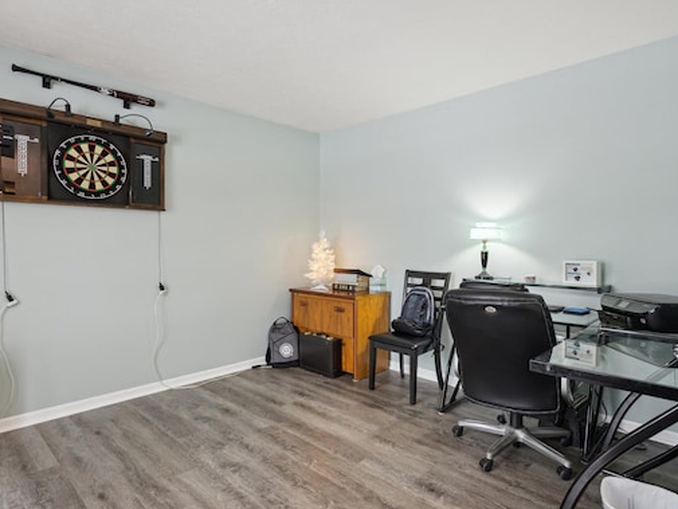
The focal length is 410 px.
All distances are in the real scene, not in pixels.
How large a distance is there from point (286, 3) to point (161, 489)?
2.66 meters

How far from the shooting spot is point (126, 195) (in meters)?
3.38

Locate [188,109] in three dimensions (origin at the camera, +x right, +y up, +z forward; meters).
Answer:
(-1.37, 1.33, 3.80)

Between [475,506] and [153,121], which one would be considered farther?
[153,121]

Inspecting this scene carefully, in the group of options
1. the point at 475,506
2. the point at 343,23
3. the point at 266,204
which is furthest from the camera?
the point at 266,204

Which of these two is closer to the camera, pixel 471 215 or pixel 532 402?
pixel 532 402

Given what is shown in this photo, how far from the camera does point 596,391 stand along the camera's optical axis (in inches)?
106

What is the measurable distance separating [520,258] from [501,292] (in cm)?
135

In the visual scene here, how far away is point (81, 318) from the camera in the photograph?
3211 mm

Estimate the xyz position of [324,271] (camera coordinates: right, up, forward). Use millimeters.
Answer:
(-156, -189, 4522)

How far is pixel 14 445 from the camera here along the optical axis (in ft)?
8.71

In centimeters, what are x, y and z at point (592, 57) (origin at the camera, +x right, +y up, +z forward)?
(179, 139, 283)

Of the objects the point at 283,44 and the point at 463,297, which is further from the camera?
the point at 283,44

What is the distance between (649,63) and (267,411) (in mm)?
3569

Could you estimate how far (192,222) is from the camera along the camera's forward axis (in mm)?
3831

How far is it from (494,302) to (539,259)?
1.35m

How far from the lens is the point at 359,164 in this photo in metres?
4.53

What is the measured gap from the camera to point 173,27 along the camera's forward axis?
2542 mm

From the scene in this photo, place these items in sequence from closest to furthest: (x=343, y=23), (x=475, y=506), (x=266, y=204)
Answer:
(x=475, y=506) < (x=343, y=23) < (x=266, y=204)

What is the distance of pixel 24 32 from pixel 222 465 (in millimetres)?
2934

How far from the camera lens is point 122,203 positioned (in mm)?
3359

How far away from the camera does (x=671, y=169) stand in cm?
256

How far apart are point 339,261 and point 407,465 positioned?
2668 mm
